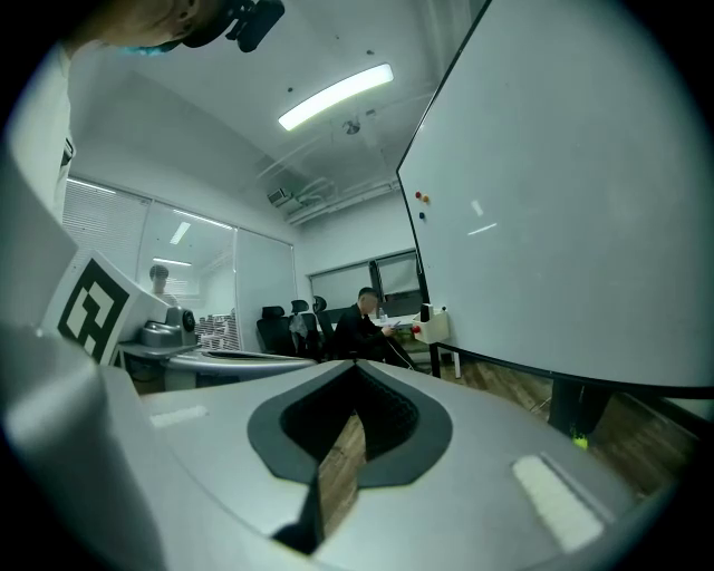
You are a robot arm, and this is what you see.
depth at pixel 322,127: 1.82 metres
pixel 360,192 z distance from camera: 2.54 metres
less depth (pixel 276,202 vs pixel 339,322): Pixel 339,322
more distant of pixel 240,185 / pixel 470,283: Pixel 240,185
pixel 339,322 ↔ pixel 276,202 distance: 2.50 metres
camera range to pixel 485,371: 1.59 metres
pixel 322,127 to pixel 485,371 straight line: 3.78 metres
